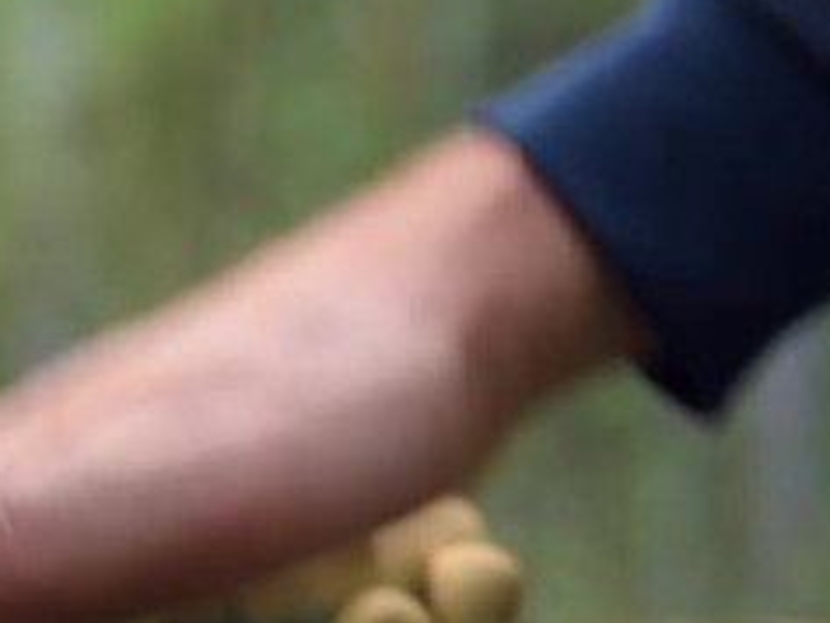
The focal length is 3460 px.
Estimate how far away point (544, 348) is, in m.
0.66
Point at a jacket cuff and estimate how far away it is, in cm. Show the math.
Pixel: (709, 180)
Endpoints: (597, 40), (814, 306)
Size in the image = sqrt((814 - 597)**2 + (306 - 40)**2) = 343 px
Real size ~ 6.6 cm
Distance = focal length * real size / size in the image = 3460 * 6.6 / 343 = 66.6 cm
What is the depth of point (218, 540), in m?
0.61
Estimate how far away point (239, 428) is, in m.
0.61
